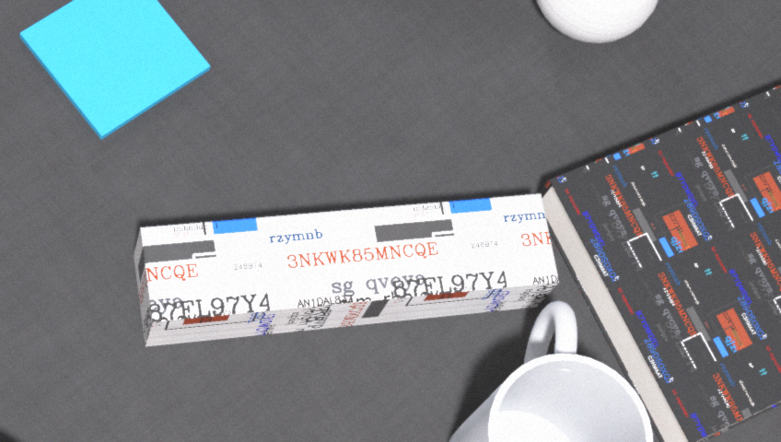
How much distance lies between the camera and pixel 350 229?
2.826 feet

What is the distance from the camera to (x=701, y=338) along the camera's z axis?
0.89 meters

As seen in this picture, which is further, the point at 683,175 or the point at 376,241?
the point at 683,175

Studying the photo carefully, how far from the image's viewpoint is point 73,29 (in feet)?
2.97

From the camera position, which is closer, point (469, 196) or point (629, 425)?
point (629, 425)

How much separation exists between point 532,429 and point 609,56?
213 mm

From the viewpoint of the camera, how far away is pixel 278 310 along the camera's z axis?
84.2 cm

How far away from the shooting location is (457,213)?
876mm

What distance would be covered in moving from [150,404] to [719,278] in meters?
0.28

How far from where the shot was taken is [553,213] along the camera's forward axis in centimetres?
92.0

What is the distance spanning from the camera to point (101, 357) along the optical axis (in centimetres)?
85.6

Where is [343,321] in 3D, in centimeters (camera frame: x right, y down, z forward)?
(-2.2, 4.8, 87.8)

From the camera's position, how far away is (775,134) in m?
0.94

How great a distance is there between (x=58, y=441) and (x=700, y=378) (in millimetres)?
306

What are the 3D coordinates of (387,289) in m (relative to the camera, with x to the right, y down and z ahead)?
(-0.002, 0.032, 0.855)

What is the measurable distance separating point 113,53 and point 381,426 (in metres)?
0.23
